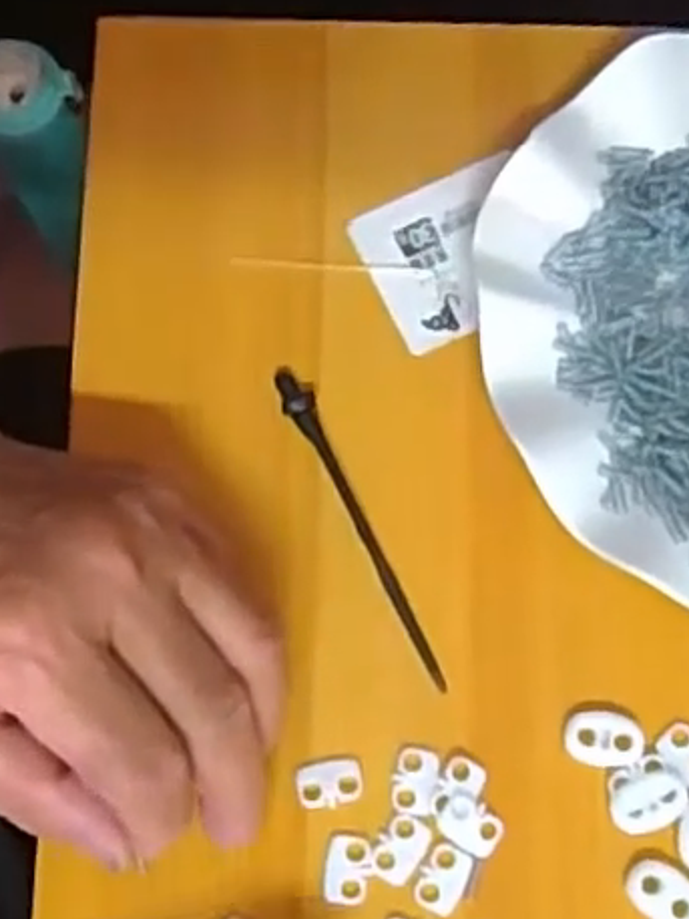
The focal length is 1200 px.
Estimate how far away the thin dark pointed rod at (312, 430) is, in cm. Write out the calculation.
Endpoints: (285, 366), (433, 685)
Physical span ≈ 10.3 cm
Span in pixels = √((433 - 285)² + (685 - 366)²) = 352 px
Depth = focal length · physical span / span in pixels = 1200 · 10.3 / 352 = 35.1 cm
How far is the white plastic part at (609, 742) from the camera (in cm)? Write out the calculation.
Endpoints: (563, 738), (645, 738)
Physical span ≈ 2.3 cm
Span in pixels = 645 - 563 = 82 px
Depth = focal length · physical span / span in pixels = 1200 · 2.3 / 82 = 33.7 cm
